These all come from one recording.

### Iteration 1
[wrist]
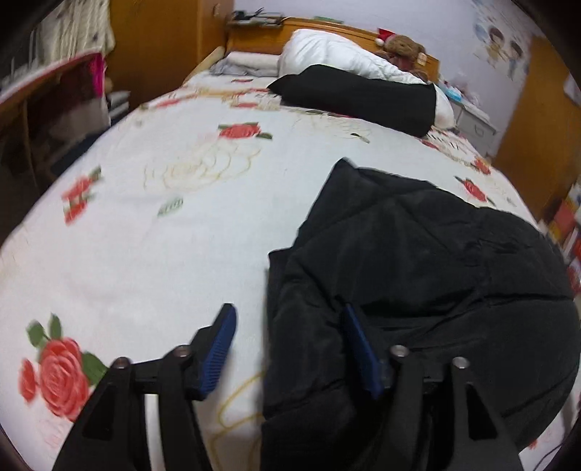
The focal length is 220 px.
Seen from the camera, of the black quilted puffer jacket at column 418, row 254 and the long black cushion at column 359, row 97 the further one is the long black cushion.
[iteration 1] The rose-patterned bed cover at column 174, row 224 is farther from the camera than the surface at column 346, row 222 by eight centimetres.
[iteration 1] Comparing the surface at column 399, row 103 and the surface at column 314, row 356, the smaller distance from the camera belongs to the surface at column 314, row 356.

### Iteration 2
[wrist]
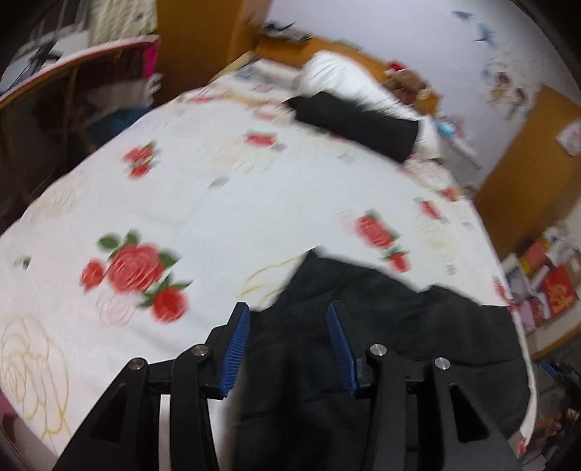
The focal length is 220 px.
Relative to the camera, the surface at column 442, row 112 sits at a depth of one hundred twenty-three centimetres.

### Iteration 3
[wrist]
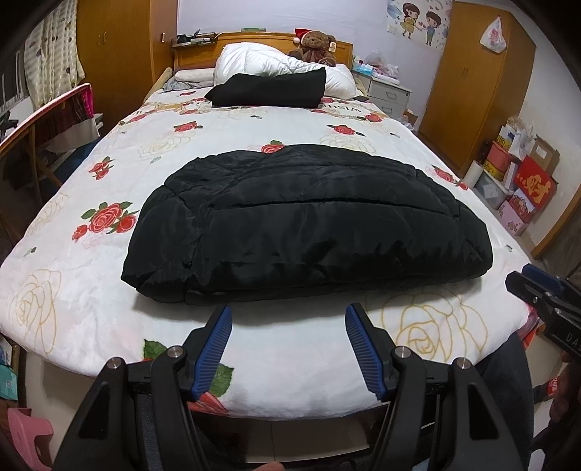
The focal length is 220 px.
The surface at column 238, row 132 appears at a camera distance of sixty-three centimetres.
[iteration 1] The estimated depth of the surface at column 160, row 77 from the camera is seventy-nine centimetres.
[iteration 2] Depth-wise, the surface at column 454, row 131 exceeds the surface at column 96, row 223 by ninety-one centimetres.
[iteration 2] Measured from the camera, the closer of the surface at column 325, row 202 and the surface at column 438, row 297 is the surface at column 438, row 297.
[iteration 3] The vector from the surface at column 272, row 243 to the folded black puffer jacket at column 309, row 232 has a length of three centimetres.
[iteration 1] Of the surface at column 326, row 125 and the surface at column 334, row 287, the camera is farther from the surface at column 326, row 125.
